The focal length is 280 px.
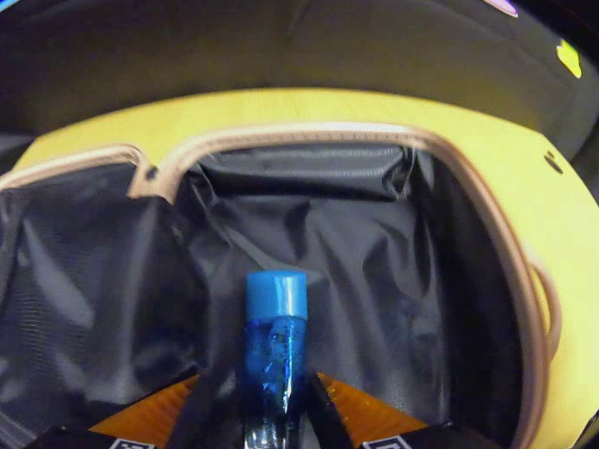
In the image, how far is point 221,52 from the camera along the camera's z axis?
267 millimetres

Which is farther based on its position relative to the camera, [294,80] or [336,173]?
[294,80]

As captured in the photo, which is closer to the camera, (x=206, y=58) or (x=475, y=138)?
(x=206, y=58)

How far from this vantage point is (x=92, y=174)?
181 millimetres

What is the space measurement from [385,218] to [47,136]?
53.9cm

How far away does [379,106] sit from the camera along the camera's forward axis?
37.1 cm

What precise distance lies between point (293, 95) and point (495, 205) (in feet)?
1.01

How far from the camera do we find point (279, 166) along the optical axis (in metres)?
0.22

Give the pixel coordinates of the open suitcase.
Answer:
(515,270)

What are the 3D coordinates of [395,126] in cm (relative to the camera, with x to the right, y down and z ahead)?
(8.3, -9.6, 21.5)

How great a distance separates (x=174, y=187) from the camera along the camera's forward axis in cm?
18.5

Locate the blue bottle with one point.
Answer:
(274, 365)

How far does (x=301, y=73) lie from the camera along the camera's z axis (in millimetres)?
327

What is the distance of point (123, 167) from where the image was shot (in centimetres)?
18.7

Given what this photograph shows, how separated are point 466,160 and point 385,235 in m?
0.10

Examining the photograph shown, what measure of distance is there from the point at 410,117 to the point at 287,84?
0.19m

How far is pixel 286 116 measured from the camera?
347 mm

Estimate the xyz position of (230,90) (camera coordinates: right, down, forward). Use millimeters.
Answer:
(-90, -223, 350)

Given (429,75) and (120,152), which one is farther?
(429,75)
